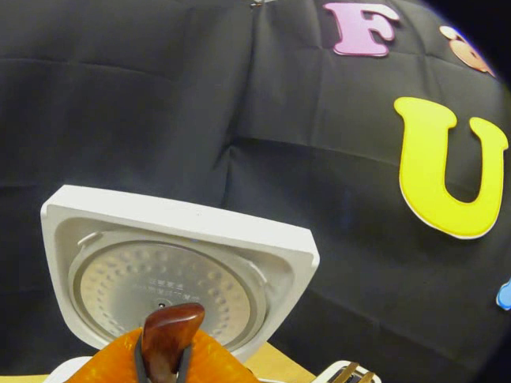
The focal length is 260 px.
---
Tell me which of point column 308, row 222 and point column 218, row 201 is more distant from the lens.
Point column 218, row 201.

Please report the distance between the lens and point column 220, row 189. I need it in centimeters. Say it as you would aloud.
Seventy-five centimetres.

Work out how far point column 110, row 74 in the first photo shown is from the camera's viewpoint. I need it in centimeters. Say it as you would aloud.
Sixty-four centimetres.

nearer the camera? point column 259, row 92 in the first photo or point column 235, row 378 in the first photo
Point column 235, row 378 in the first photo.

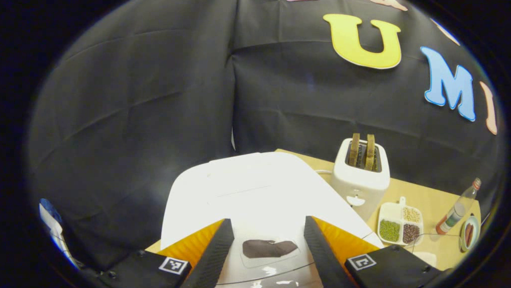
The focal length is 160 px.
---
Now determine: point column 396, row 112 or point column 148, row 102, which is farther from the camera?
Point column 148, row 102.

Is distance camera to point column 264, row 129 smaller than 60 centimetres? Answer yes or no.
No.

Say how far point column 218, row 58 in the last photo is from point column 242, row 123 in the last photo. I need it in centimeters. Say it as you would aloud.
Forty-four centimetres.

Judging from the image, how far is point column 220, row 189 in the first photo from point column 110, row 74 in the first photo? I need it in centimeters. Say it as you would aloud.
Fifty-five centimetres.

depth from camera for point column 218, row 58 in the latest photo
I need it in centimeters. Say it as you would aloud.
Seventy-one centimetres.

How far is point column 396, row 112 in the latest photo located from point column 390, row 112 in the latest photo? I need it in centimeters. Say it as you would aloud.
Three centimetres.

